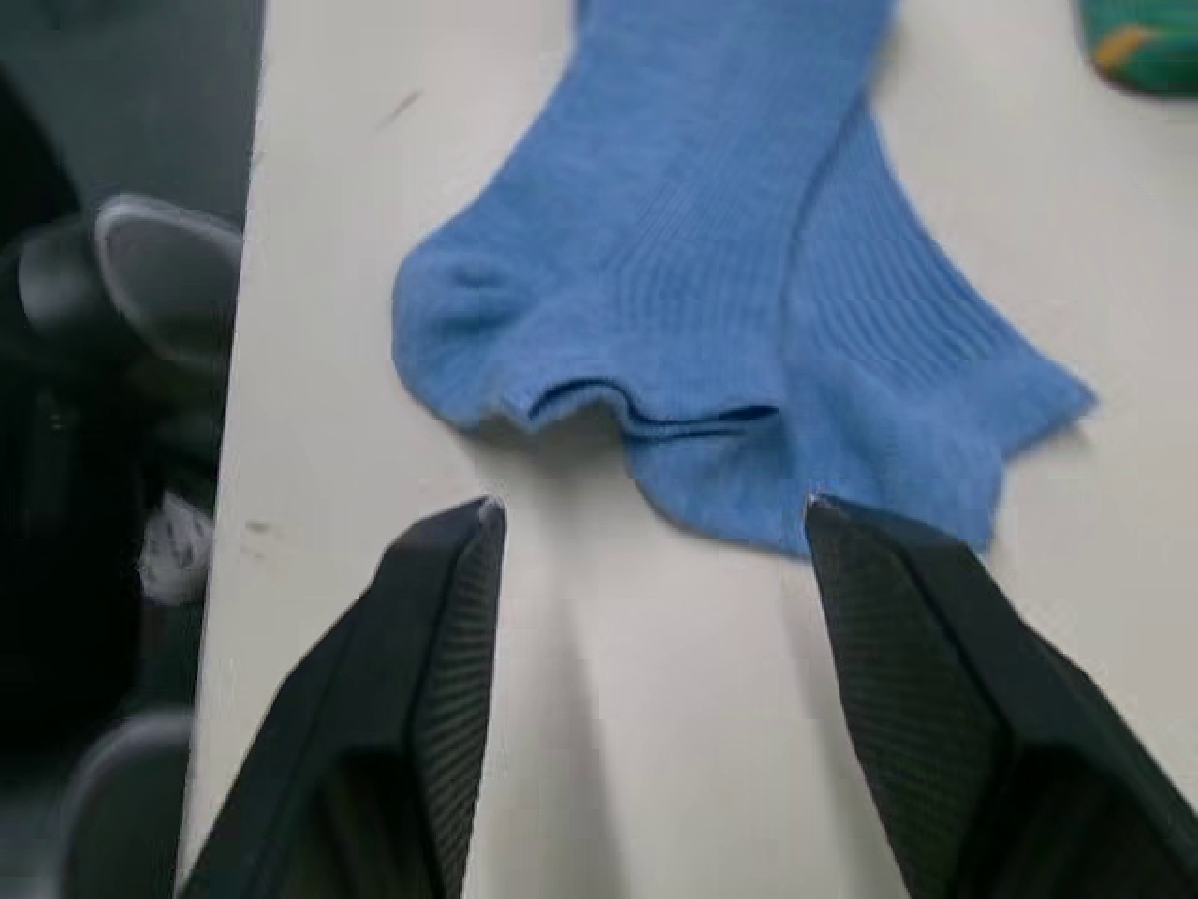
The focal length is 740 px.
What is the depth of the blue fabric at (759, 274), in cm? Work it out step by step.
Actual span ≈ 14.5 cm
Opposite edges: (537, 120), (1014, 452)
Apparent span = √((1014 − 537)² + (452 − 120)²) = 581 px
Depth = focal length × actual span / apparent span = 740 × 14.5 / 581 = 18.5 cm
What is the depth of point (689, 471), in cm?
15.0
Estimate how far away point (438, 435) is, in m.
0.159
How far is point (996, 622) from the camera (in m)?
0.066
